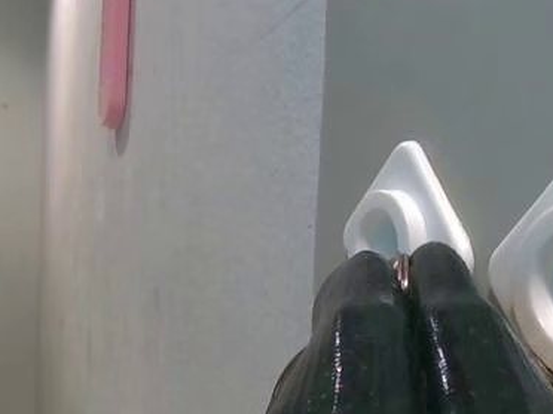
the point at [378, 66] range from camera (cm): 15.8
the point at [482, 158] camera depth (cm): 12.0
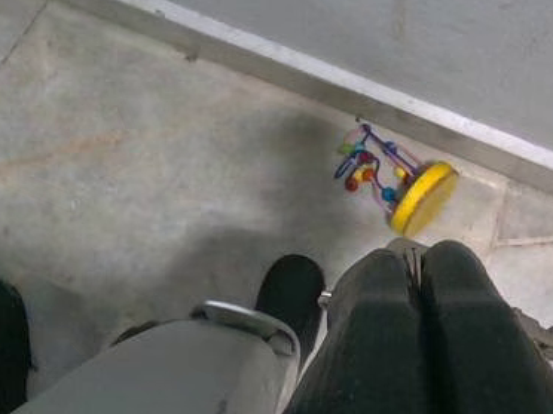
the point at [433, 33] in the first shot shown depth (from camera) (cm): 13.6
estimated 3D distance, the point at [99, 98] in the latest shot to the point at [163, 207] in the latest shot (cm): 14.4
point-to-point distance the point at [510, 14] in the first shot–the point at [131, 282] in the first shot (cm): 42.2
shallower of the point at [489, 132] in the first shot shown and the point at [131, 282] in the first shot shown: point at [489, 132] in the first shot shown
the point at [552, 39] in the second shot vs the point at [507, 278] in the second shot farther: point at [507, 278] in the second shot
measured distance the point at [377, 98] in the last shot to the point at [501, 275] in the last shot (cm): 23.6
